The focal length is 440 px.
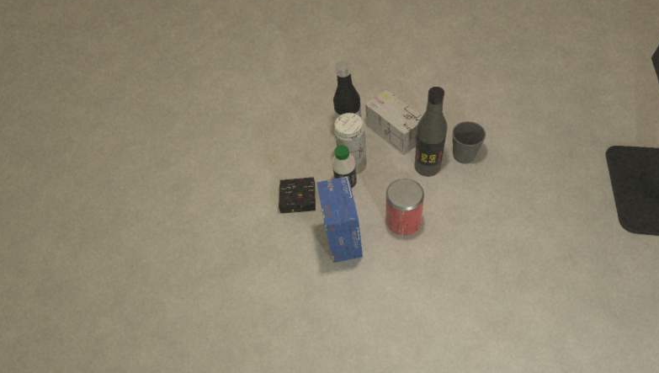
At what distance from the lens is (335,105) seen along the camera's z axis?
3.197ft

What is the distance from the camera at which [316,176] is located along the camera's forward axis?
1.040 m

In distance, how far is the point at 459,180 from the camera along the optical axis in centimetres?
98.9

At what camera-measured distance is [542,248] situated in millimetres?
877

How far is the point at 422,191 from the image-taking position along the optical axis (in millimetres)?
854

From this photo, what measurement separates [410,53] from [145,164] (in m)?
0.776

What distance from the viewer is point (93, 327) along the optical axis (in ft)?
2.916

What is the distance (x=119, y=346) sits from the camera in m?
0.860

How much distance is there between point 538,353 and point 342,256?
15.37 inches

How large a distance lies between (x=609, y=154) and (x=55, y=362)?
1.229 meters

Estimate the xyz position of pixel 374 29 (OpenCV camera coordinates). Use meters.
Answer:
(0.134, -0.468, 1.324)

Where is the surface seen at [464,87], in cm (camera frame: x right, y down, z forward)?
(34.9, -25.5, 114.8)

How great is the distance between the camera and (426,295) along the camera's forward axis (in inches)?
33.42

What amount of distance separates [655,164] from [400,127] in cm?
50.8

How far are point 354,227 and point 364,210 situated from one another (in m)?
0.171

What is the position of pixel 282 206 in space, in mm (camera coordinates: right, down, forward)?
(-103, 44, 970)

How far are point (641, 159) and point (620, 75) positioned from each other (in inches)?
10.87

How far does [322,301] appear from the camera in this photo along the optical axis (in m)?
0.865

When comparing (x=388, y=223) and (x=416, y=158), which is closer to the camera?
(x=388, y=223)
